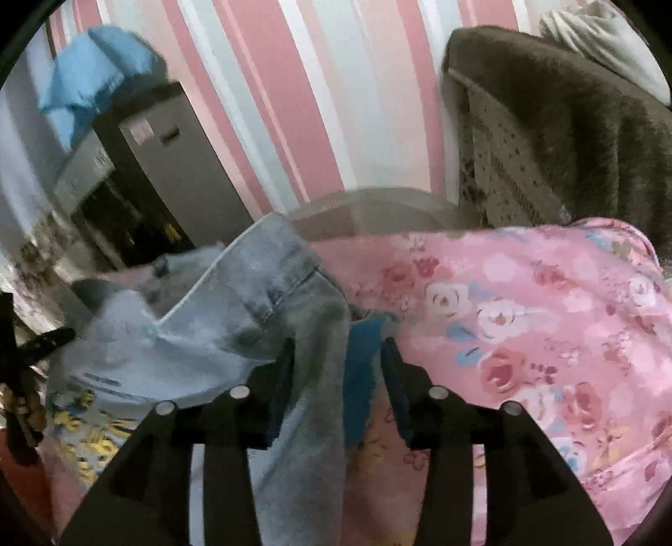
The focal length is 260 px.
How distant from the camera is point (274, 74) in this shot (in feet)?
1.527

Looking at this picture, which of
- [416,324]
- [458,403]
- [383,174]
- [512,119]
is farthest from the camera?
[383,174]

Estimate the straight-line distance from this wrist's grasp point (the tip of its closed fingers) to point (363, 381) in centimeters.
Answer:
2.5

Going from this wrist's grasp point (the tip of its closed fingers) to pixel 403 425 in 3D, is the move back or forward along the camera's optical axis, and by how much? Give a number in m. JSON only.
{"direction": "back", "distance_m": 0.059}

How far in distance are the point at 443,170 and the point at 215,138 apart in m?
0.647

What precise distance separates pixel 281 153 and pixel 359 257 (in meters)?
0.555

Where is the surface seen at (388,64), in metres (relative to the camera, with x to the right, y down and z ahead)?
(0.116, -0.471, 0.425)

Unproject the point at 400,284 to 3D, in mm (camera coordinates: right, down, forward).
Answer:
(48, 6, 192)

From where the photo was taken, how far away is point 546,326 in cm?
12.5

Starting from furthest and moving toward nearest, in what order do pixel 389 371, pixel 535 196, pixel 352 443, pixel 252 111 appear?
pixel 252 111
pixel 535 196
pixel 352 443
pixel 389 371

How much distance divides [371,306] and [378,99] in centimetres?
54.1

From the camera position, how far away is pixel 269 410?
0.068 metres

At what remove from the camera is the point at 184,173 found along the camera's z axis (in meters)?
0.525

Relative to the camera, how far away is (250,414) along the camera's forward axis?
0.066m

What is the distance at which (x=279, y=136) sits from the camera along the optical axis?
23.72 inches

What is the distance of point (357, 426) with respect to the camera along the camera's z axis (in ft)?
0.410

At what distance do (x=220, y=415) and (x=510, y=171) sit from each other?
467 millimetres

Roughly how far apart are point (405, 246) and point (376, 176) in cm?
51.9

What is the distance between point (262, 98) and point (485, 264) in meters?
0.629

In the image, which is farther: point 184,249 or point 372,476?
point 184,249

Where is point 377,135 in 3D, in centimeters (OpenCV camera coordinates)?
(10.4, -35.1, 57.3)

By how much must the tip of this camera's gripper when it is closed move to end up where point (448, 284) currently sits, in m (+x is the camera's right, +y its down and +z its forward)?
(0.081, -0.031, 0.048)

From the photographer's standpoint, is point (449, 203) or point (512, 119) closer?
point (512, 119)

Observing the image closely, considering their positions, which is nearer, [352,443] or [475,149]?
[352,443]

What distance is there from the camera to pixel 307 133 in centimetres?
59.1

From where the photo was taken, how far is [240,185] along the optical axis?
2.409 feet

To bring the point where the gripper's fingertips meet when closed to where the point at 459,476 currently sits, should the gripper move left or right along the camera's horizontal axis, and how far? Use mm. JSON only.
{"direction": "right", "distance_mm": 27}
